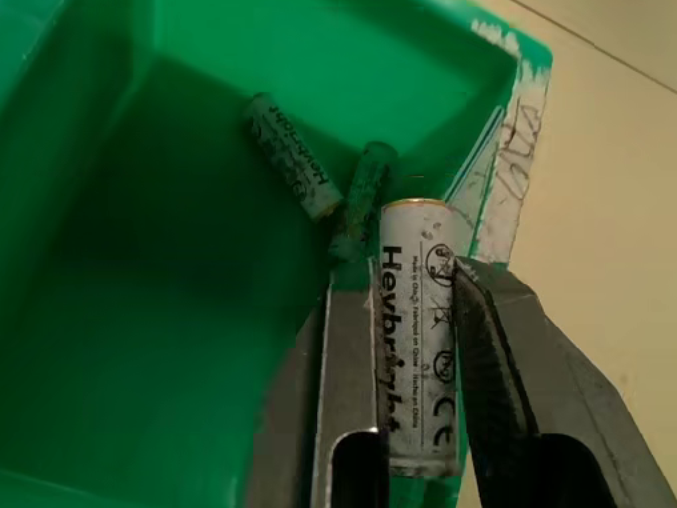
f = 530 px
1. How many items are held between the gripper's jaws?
The jaws are holding one item.
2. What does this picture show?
A gripper holds a worn white battery near the edge of a green plastic bin, with more batteries lying inside the bin on a pale surface.
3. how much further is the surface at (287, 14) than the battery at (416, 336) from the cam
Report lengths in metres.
0.059 m
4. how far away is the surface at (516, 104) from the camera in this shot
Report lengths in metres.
0.140 m
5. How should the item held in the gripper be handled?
Grip it gently around its sides so its casing isn't crushed or punctured.
